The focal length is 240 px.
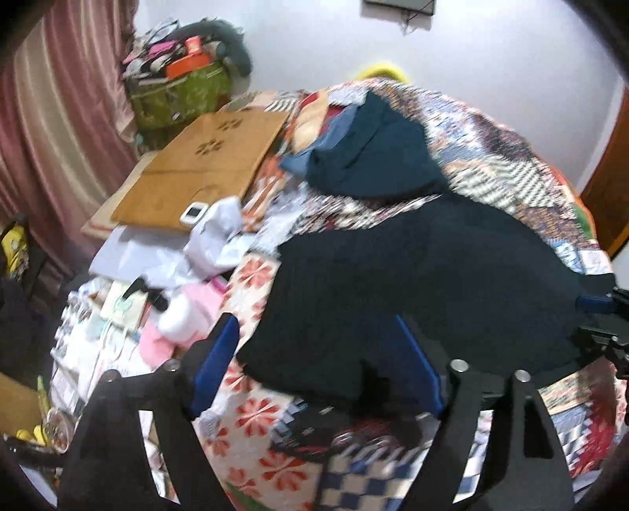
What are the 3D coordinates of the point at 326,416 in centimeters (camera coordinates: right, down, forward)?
(0.8, 11.6, 14.4)

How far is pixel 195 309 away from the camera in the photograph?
30.7 centimetres

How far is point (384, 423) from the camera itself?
0.126 metres

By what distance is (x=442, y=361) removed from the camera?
2.75 inches

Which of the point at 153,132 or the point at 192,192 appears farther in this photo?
the point at 153,132

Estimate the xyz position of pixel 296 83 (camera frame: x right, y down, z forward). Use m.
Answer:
(-0.123, -1.100, 1.279)

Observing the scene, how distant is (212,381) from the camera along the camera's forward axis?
0.245 ft

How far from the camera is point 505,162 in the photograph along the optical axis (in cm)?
49.9

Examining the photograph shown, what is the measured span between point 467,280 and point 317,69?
5.061 feet

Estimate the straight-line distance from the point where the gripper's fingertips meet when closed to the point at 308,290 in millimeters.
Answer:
107

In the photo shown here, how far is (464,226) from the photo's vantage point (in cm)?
23.9

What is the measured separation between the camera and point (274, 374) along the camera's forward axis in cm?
17.1

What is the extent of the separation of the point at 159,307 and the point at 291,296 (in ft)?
0.581

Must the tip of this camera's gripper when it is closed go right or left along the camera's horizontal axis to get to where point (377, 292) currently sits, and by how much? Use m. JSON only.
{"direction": "right", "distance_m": 0.056}

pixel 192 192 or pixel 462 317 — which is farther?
pixel 192 192

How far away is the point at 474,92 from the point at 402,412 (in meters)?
1.781

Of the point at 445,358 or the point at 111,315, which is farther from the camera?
the point at 111,315

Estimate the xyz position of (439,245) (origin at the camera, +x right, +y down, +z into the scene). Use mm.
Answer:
(127, -8, 225)

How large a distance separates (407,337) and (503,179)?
50.1 cm

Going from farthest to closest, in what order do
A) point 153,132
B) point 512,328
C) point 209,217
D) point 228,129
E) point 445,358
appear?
1. point 153,132
2. point 228,129
3. point 209,217
4. point 512,328
5. point 445,358

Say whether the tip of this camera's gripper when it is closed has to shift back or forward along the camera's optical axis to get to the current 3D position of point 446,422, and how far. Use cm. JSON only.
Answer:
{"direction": "back", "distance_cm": 8.6}

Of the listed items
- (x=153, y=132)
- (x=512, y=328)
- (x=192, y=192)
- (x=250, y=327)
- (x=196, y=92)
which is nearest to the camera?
(x=512, y=328)

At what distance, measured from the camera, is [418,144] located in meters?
0.482

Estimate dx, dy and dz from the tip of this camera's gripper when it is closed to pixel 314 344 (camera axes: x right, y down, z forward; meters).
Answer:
(0.000, 0.039, 0.056)

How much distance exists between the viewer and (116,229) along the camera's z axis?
50.4 centimetres

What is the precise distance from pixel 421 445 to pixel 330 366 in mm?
91

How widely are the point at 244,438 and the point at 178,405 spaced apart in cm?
14.5
